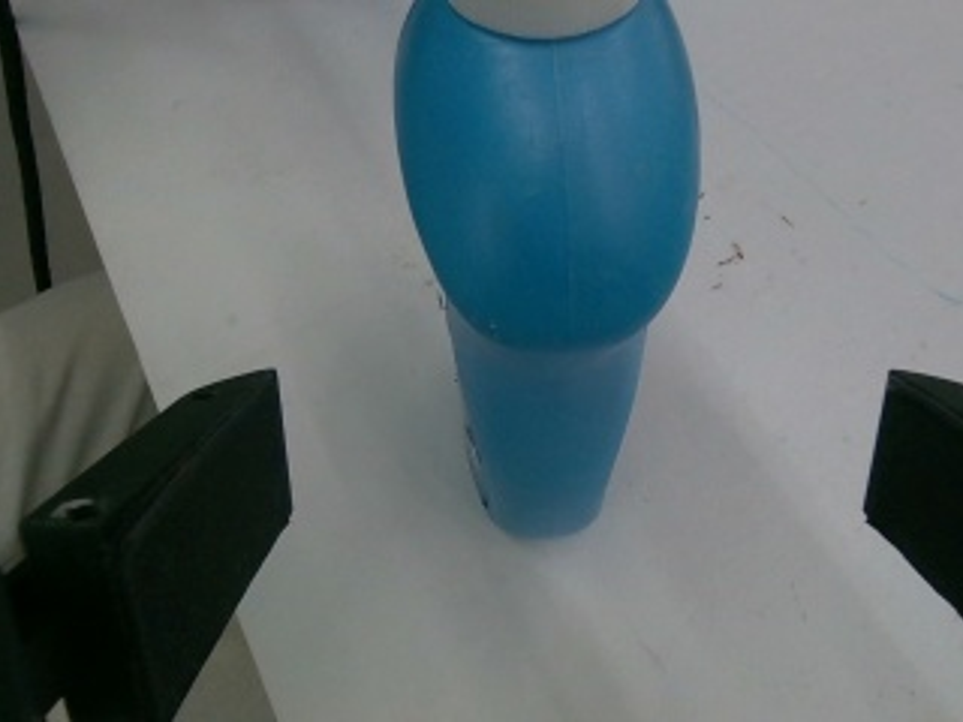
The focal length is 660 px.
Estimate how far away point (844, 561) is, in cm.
22.7
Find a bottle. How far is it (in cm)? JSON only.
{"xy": [552, 272], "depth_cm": 10.1}
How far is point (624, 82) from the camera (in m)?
0.10
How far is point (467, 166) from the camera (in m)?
0.10
